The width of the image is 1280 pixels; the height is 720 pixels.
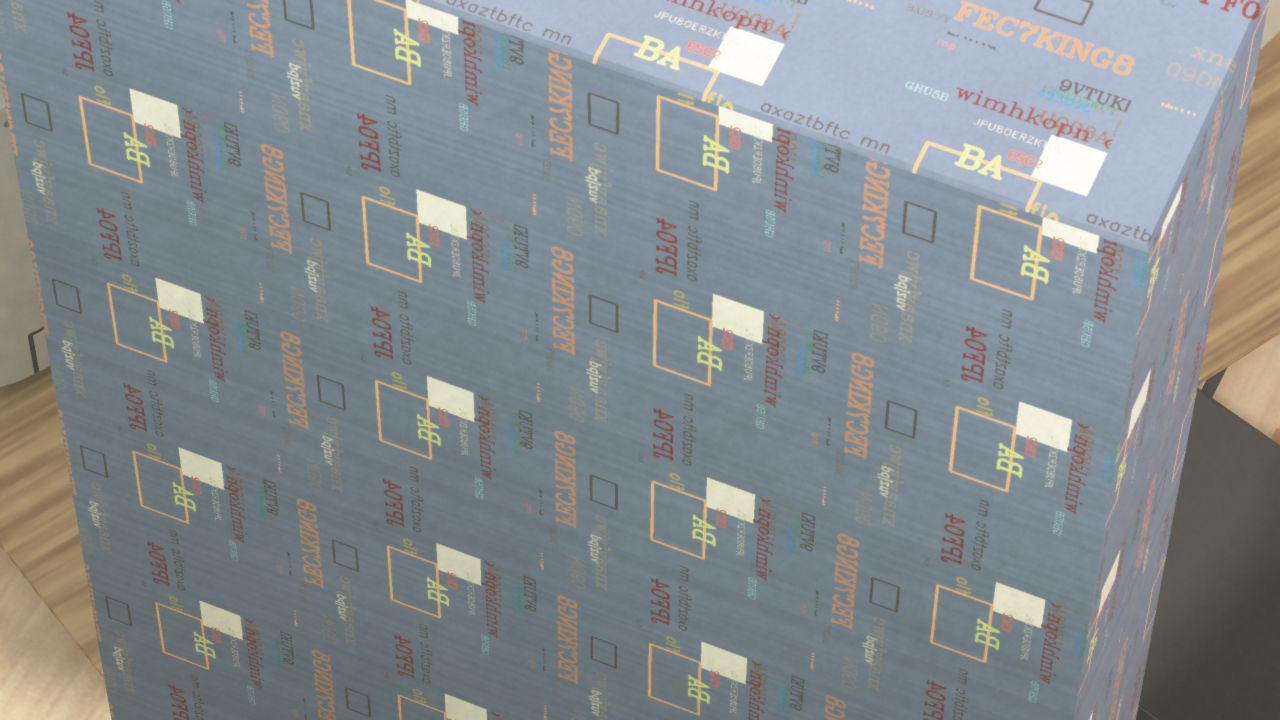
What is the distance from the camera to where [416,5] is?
0.667 metres

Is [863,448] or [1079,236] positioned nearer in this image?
[1079,236]

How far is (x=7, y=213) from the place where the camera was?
0.918 m

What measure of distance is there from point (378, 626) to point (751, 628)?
8.5 centimetres

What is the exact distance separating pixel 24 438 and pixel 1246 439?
0.260m

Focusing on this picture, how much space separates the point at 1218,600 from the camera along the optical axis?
93.0 centimetres

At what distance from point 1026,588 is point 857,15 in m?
0.108

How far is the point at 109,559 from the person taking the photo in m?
0.840

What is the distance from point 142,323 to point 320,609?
0.078 meters

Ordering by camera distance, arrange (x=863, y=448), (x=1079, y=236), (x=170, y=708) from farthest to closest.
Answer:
(x=170, y=708) > (x=863, y=448) > (x=1079, y=236)

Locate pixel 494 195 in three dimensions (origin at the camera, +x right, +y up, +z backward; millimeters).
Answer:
(-23, 25, -696)

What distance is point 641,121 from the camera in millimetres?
666

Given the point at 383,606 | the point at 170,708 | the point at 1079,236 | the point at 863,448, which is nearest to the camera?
the point at 1079,236

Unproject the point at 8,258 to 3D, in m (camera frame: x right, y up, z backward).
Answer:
(-0.131, 0.021, -0.930)

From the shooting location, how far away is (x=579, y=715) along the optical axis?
81.2 centimetres

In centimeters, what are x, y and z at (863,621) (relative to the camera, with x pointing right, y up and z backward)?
(3.7, -4.3, -74.8)

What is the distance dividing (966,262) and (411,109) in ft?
0.298

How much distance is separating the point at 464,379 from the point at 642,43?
0.099 metres

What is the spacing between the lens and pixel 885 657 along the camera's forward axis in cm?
75.4

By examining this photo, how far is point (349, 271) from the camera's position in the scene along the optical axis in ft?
2.395

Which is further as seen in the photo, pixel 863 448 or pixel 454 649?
pixel 454 649

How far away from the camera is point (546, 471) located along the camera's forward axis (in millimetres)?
752

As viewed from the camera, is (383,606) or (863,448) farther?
(383,606)
